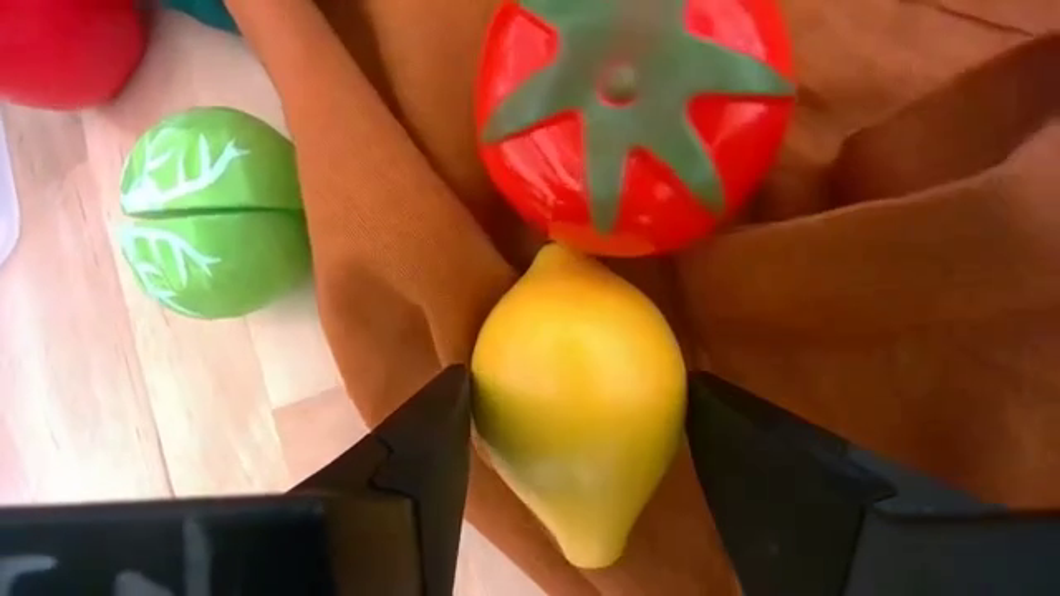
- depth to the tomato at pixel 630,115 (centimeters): 7.5
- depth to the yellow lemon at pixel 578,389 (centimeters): 8.8
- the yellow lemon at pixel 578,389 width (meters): 0.041
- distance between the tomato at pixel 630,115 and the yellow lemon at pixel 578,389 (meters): 0.043
